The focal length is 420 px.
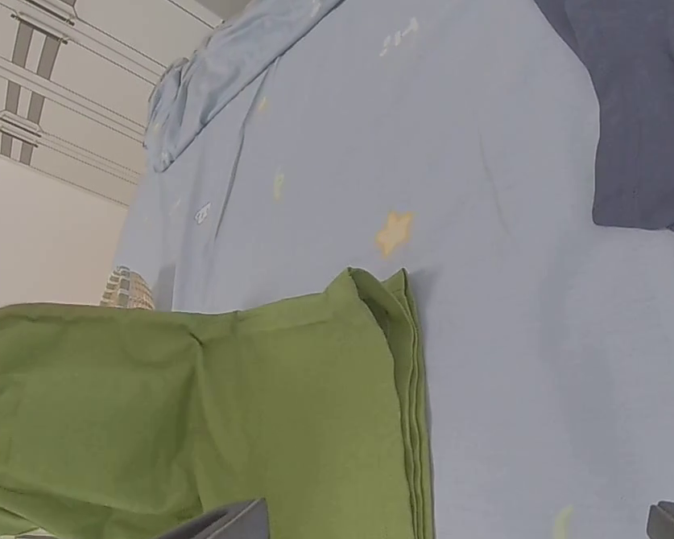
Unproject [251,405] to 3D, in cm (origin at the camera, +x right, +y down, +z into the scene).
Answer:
(-6.9, 10.4, 32.1)

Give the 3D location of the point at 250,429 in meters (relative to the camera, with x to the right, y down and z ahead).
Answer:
(-0.070, 0.120, 0.312)

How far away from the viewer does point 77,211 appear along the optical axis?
8.067 feet

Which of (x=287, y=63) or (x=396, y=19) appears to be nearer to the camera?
(x=396, y=19)

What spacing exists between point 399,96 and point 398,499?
0.32 metres

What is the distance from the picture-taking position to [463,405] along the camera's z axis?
0.20 m

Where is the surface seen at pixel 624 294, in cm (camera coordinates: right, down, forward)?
(12.7, 0.9, 15.6)

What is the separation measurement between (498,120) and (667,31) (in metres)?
0.12

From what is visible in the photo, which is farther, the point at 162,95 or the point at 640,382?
the point at 162,95

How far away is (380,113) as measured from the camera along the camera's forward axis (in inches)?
14.55

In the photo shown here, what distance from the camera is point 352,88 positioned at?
0.43 metres

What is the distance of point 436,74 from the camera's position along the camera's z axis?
1.079 ft

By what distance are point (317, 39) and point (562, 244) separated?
21.04 inches

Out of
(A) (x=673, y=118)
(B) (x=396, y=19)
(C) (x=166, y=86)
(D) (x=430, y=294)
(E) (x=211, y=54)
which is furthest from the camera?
(C) (x=166, y=86)

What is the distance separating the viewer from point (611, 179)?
17.4cm

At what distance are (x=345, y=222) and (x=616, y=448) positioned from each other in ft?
0.86

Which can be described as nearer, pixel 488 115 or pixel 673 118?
pixel 673 118

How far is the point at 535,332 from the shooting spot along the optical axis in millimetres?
186

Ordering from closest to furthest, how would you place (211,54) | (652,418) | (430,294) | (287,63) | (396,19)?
(652,418) → (430,294) → (396,19) → (287,63) → (211,54)

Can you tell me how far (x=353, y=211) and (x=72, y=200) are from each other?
262.4cm

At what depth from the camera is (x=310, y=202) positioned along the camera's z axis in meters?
0.41

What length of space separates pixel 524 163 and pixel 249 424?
27.0cm

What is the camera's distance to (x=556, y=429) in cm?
16.0
